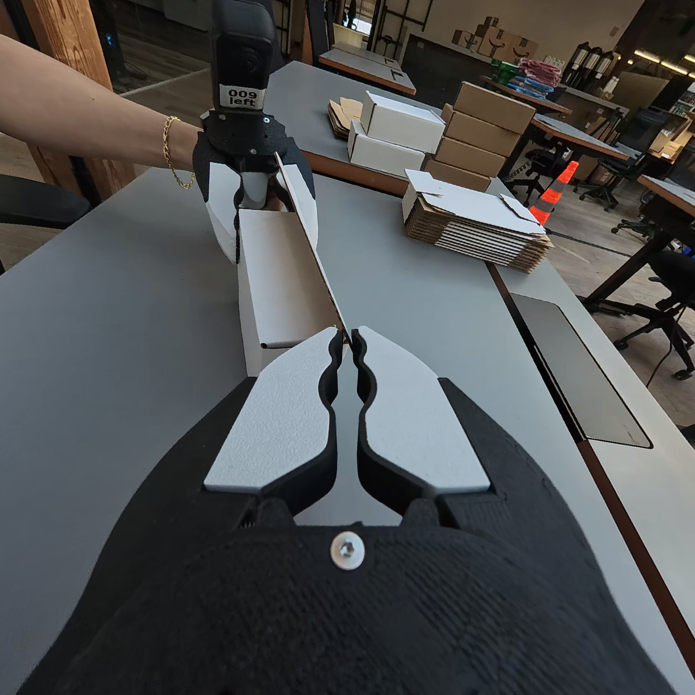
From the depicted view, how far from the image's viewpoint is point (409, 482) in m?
0.07

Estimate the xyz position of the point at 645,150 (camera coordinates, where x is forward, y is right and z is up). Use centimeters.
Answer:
(382.7, 390.7, 258.7)

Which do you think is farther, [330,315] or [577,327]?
[577,327]

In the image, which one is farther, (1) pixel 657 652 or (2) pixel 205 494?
(1) pixel 657 652

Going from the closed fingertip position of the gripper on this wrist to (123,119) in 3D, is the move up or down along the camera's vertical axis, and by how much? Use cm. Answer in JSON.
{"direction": "up", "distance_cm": 23.6}

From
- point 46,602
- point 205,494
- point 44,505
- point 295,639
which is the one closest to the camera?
point 295,639

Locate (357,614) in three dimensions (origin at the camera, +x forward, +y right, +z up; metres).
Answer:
(0.043, 0.001, -0.039)

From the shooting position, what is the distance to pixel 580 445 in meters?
0.32

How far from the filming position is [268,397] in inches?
3.43

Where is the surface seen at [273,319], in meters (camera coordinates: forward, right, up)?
(0.178, -0.045, 0.017)

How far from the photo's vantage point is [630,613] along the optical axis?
216 mm

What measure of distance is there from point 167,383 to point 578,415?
1.418 ft

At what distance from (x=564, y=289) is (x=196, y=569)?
67.7cm

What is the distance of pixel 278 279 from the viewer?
0.647 ft

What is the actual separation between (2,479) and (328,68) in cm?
303.9

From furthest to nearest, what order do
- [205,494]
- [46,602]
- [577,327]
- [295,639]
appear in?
[577,327], [46,602], [205,494], [295,639]

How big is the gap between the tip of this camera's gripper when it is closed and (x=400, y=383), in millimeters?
58

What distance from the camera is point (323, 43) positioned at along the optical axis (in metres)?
2.44

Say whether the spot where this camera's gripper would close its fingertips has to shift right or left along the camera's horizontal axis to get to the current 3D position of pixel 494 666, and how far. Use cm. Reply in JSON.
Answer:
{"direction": "right", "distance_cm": 1.9}

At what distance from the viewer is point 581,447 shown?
0.32 m

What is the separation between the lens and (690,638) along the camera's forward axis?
215 mm

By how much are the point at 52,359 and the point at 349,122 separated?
0.86 m

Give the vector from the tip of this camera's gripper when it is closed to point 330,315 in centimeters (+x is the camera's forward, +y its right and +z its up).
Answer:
(4.2, -1.1, 1.3)

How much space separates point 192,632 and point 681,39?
8481 millimetres

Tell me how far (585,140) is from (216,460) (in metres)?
3.49

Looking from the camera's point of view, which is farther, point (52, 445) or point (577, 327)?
point (577, 327)

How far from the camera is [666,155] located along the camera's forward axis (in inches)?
144.33
